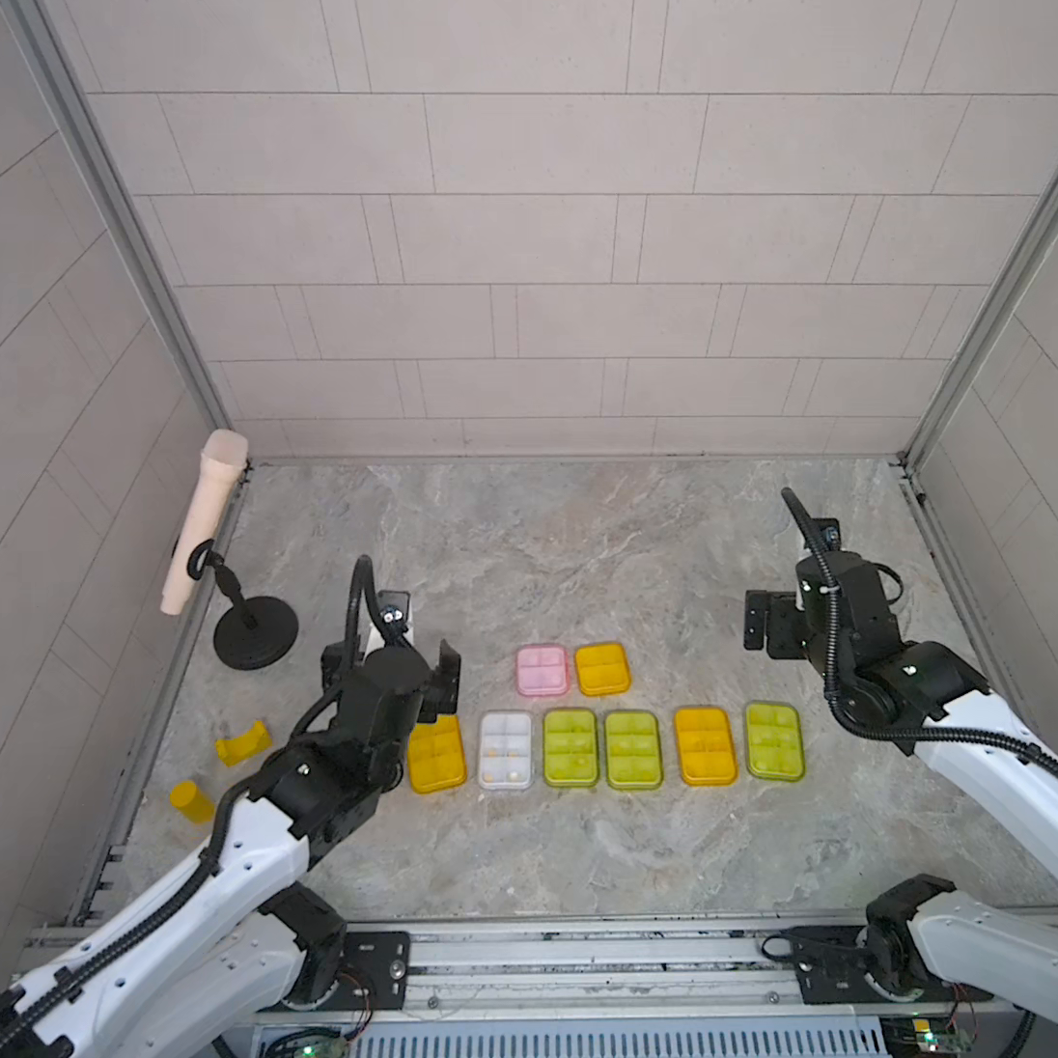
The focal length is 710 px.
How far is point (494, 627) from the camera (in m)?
1.016
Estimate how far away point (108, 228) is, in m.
0.909
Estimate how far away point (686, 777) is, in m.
0.869
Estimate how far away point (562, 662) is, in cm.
96.7
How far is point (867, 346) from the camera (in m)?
1.102
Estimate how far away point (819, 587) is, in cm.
59.4
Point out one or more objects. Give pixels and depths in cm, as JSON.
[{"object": "yellow pillbox", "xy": [708, 756], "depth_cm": 88.3}, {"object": "clear white pillbox", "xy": [505, 743], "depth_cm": 89.7}, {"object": "pink pillbox", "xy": [542, 669], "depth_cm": 95.6}, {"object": "black microphone stand", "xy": [250, 626], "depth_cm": 99.1}, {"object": "beige microphone", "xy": [222, 461], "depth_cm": 79.8}]
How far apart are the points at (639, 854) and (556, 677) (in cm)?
24.0
